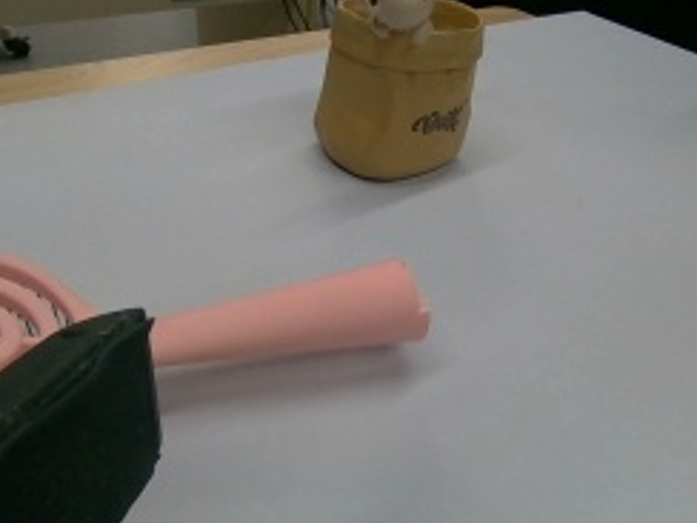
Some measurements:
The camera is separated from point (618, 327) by 10 inches.
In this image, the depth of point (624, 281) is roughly 11 inches.
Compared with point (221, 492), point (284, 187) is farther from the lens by 6 inches.
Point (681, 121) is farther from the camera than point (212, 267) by 7 inches.
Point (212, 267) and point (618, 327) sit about 7 inches from each other.
